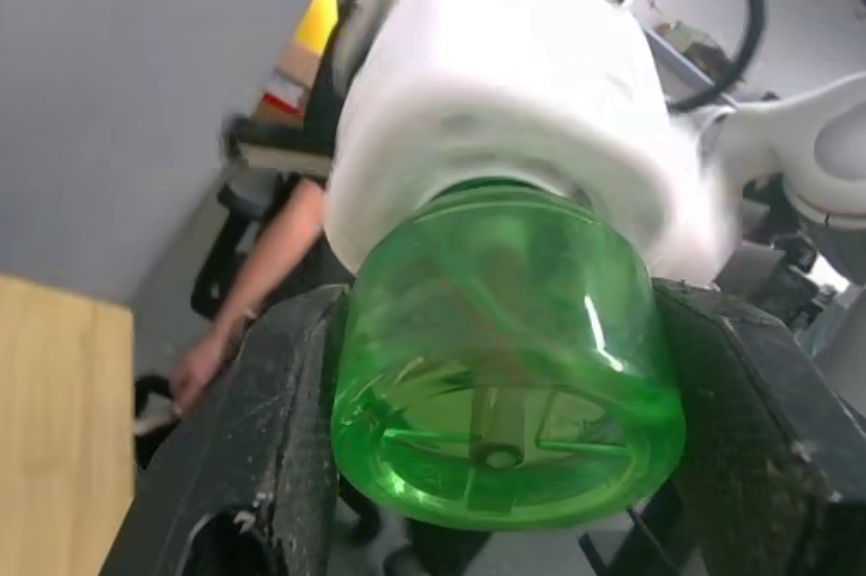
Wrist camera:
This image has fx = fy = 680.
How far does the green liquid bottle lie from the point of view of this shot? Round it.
Looks like 8cm.

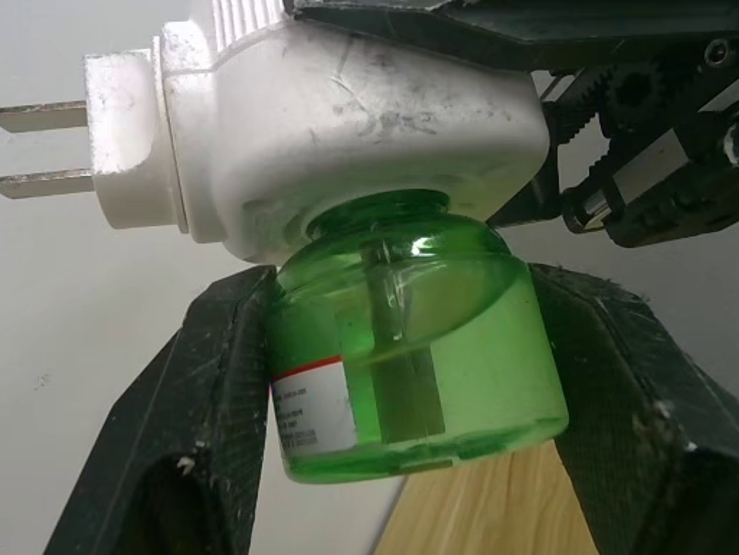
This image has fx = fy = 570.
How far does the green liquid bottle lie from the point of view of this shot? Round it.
Looks like 7cm.

